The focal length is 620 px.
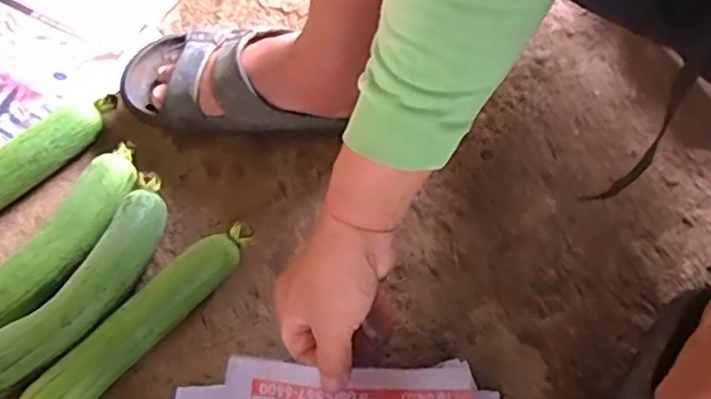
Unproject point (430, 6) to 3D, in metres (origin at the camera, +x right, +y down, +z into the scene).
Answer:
(0.042, -0.108, 0.347)

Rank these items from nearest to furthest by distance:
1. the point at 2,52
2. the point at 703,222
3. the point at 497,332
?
the point at 497,332
the point at 703,222
the point at 2,52

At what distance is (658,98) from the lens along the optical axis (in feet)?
2.18

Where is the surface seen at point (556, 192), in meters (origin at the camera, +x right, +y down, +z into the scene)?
(0.205, -0.007, 0.621)

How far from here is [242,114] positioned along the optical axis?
596 mm

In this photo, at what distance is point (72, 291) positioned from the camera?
20.27 inches

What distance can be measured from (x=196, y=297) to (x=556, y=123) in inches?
16.03

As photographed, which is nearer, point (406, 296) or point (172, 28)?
point (406, 296)

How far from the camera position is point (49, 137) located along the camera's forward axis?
592mm

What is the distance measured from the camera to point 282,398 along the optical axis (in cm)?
48.5

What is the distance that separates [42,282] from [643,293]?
21.39 inches

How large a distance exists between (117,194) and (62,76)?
0.622 feet

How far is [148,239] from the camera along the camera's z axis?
0.56 metres

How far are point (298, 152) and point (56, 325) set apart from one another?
26.8cm

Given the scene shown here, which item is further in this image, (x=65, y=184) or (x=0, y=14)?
(x=0, y=14)

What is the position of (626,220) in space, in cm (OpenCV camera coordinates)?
(27.4, 2.1, 61.4)

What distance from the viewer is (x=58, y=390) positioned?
0.49 m

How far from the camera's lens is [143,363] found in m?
0.54

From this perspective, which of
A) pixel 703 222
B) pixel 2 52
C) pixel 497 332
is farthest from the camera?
pixel 2 52

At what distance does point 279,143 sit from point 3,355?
0.30 meters

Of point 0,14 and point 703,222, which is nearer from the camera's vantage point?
point 703,222

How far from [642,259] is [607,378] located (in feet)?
0.41

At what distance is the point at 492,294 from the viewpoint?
1.881ft
